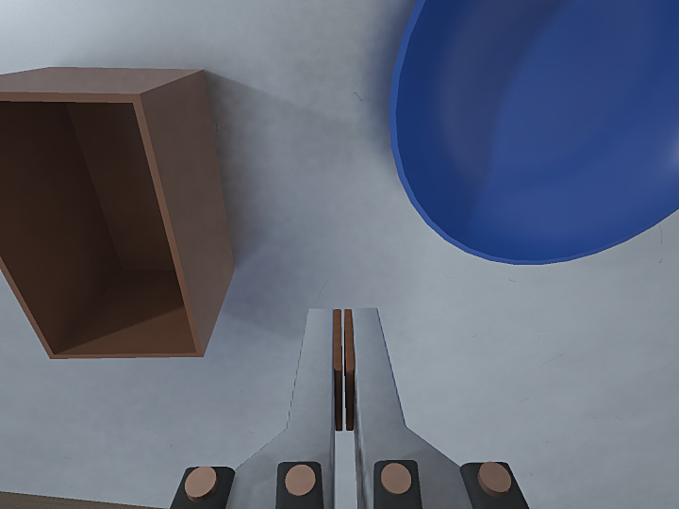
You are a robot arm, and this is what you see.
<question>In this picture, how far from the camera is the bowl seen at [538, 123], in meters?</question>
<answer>0.201 meters.</answer>
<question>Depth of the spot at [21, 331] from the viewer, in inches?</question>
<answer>10.6 inches.</answer>
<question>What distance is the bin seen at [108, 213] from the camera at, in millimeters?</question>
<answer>220 millimeters.</answer>
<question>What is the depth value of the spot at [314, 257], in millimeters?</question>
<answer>246 millimeters.</answer>
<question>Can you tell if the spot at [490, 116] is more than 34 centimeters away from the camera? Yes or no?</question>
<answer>No.</answer>
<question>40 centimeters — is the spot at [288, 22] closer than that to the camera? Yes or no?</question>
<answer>Yes.</answer>
